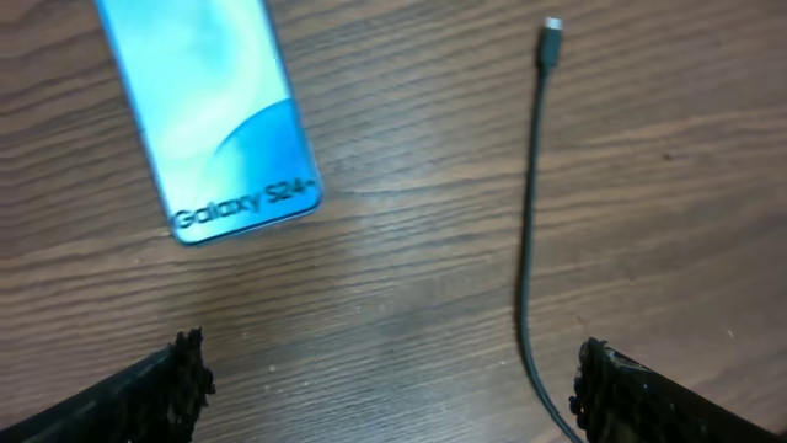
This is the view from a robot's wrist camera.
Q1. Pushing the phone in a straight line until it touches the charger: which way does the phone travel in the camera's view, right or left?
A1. right

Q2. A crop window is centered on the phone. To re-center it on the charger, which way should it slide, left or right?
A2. right

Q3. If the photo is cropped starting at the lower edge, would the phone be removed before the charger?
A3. no

